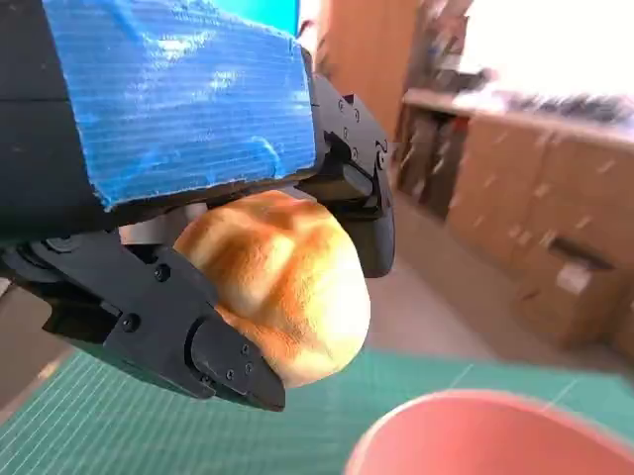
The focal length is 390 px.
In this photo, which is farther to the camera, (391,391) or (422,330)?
(422,330)

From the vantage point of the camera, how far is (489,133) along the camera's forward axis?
2220 millimetres

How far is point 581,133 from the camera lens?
1.69m

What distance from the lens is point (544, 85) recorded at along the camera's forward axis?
220.5 cm

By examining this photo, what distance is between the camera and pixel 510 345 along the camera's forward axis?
161.4cm

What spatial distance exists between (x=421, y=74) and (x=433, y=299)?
2.04 meters

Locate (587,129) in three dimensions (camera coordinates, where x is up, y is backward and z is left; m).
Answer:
(0.505, -1.749, -1.238)

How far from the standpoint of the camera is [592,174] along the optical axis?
1.64 meters

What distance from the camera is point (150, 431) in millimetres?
313

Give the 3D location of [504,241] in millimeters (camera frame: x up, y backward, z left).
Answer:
(-11, -2122, -1037)

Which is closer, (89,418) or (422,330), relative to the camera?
(89,418)

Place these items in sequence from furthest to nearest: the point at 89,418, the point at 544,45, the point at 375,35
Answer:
1. the point at 375,35
2. the point at 544,45
3. the point at 89,418

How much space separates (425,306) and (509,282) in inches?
24.57

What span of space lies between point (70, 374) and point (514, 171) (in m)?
2.17

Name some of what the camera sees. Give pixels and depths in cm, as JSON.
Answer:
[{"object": "roll", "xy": [271, 282], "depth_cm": 11.9}]

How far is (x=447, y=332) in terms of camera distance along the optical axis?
167.8 centimetres

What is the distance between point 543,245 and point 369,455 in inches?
73.71

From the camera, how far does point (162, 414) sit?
0.33 meters
